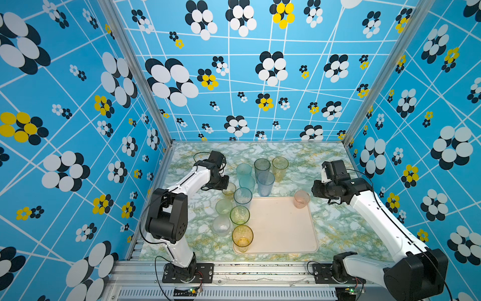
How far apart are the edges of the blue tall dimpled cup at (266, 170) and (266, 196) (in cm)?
14.0
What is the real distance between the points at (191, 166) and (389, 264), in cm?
96.4
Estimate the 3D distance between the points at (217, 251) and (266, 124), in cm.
76.4
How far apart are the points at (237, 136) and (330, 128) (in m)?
0.609
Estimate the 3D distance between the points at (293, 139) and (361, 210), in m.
0.843
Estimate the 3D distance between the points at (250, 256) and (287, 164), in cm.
46.1
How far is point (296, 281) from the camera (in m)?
0.736
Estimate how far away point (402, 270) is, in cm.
39.8
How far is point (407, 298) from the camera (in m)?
0.400
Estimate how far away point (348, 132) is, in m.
1.187
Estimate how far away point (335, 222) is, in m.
0.887
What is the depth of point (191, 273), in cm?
66.8
